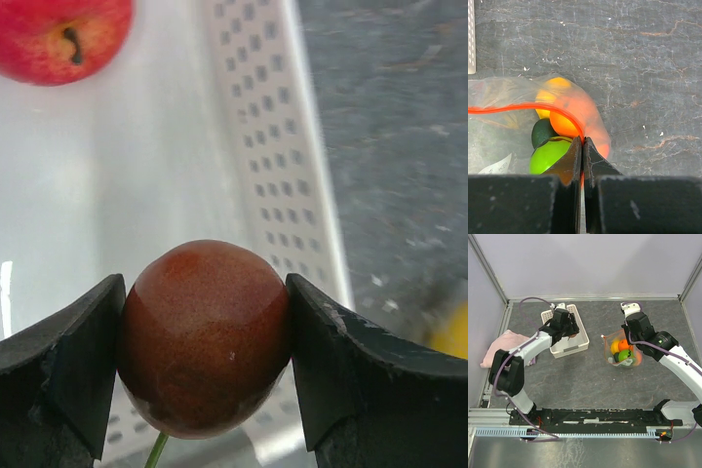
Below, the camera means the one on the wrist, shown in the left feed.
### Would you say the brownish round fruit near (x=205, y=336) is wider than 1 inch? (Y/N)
Y

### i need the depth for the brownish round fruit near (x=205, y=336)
In this image, the depth of the brownish round fruit near (x=205, y=336) is roughly 4.2 inches.

